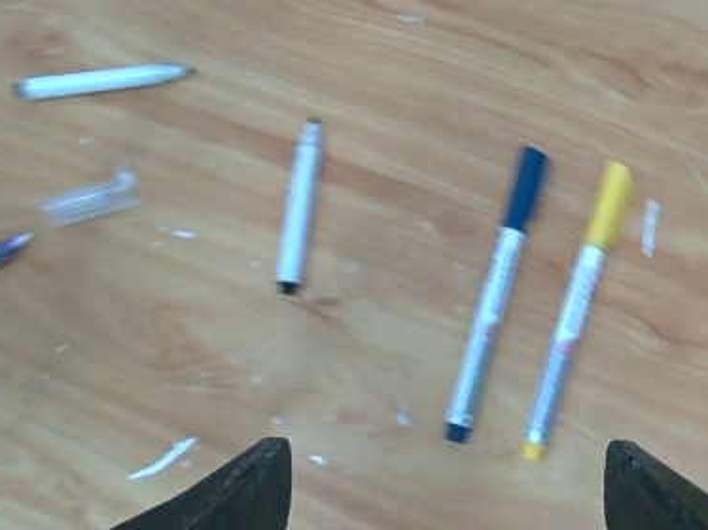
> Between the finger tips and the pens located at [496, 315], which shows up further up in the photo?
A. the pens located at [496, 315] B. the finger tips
A
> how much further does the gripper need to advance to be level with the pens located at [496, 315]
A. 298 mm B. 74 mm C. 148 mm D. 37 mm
C
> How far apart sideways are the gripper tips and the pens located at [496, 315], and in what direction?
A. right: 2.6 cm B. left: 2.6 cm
A
